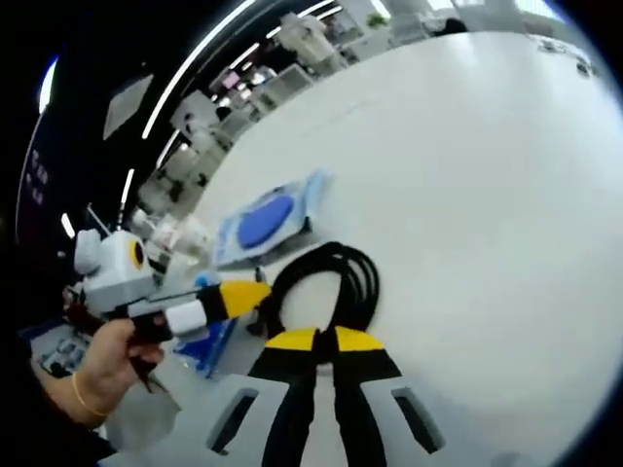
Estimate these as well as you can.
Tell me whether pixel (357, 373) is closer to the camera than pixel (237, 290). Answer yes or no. Yes
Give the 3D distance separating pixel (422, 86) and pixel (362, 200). The Euclidean distance from pixel (422, 86) to pixel (362, 200) measures 287 mm.
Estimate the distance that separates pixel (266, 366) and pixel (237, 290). Measured point to point, pixel (266, 366) and pixel (237, 290) are 97 mm apart.
